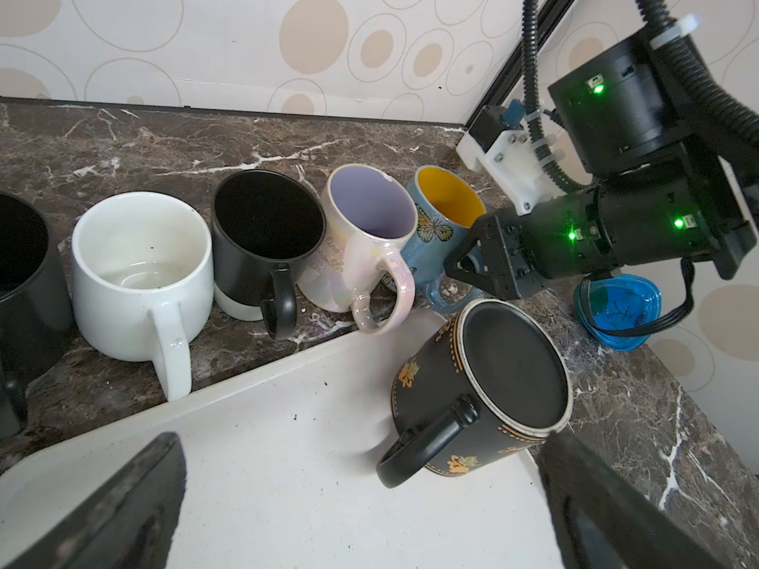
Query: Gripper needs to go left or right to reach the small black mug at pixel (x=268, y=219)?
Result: Left.
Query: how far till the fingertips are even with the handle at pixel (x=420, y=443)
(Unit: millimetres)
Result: 106 mm.
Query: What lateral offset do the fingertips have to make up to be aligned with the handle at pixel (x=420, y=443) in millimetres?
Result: Right by 39 mm.
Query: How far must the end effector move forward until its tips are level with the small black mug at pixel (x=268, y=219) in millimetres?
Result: 254 mm.
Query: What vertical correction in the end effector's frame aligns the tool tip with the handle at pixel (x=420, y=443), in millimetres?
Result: Down by 137 mm.
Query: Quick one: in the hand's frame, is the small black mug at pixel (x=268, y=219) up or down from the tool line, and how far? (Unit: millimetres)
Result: Down by 46 mm.
